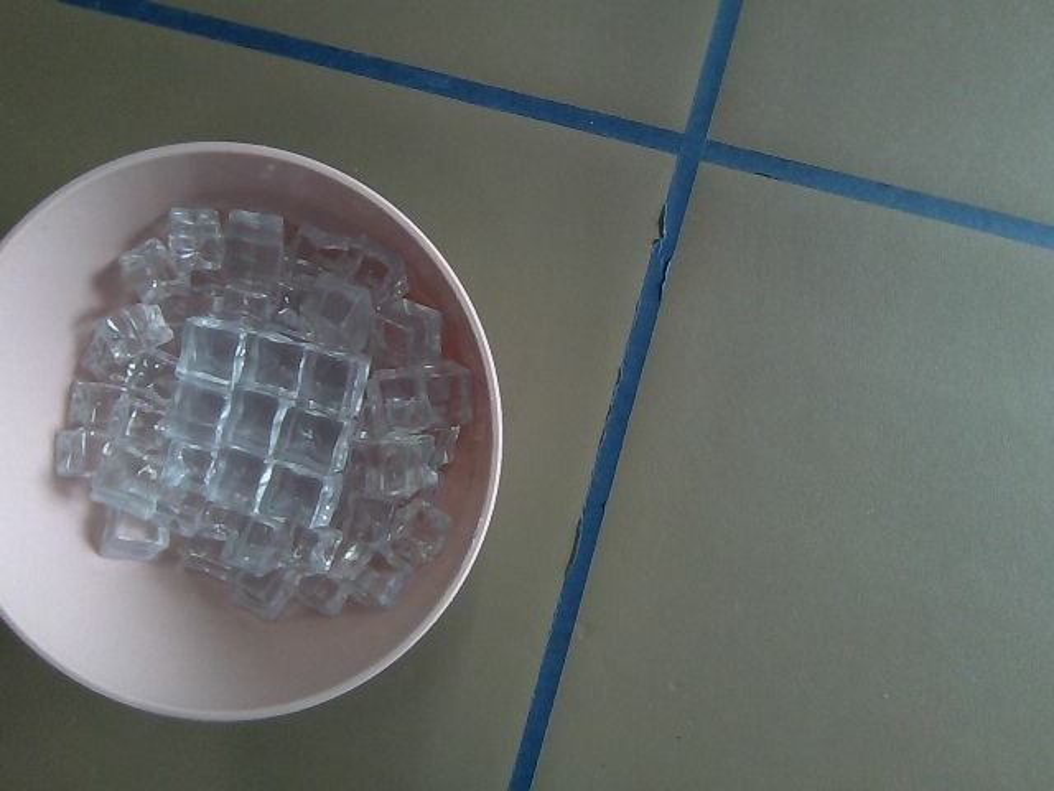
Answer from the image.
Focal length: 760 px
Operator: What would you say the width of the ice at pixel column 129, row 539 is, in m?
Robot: 0.017 m
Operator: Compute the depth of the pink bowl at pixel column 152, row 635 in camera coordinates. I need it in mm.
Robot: 303 mm
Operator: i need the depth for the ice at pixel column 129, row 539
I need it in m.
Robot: 0.316 m
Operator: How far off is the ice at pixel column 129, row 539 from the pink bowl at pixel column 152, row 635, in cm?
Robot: 4.1 cm
